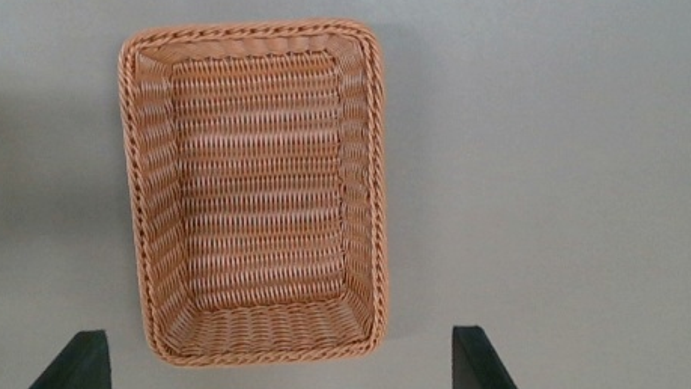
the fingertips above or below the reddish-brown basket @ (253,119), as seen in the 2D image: below
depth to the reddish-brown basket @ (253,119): 60.4cm
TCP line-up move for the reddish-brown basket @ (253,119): left by 5.3cm, up by 1.5cm
